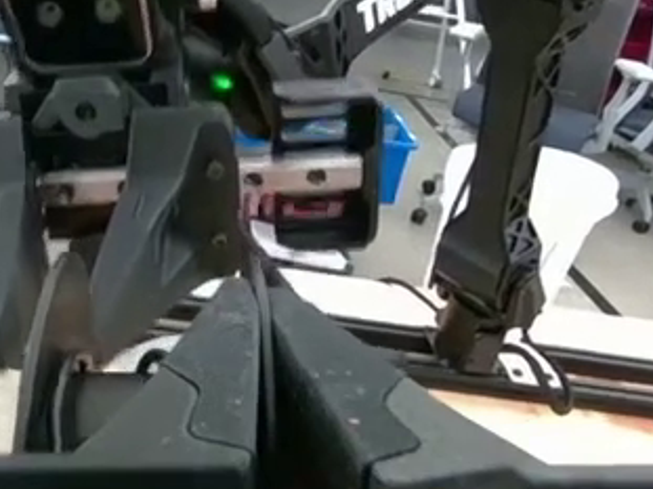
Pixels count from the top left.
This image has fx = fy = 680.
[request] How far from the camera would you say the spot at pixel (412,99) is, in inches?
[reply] 184.8
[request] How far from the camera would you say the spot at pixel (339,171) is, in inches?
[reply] 8.7
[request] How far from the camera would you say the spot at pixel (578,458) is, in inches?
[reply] 25.2
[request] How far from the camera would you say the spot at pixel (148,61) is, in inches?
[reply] 8.3
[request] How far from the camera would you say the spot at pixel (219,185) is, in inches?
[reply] 7.9
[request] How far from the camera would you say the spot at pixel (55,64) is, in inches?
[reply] 8.0
